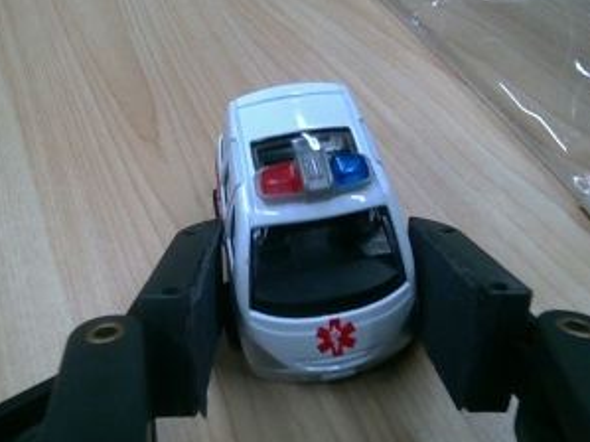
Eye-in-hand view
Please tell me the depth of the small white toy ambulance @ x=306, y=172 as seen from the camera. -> 3.2 inches
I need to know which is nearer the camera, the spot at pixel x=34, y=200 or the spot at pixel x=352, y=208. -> the spot at pixel x=352, y=208
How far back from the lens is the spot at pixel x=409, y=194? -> 5.1 inches
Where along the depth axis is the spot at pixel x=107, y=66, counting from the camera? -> 6.4 inches
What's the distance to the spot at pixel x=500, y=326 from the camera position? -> 2.7 inches
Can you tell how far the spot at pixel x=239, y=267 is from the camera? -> 3.1 inches
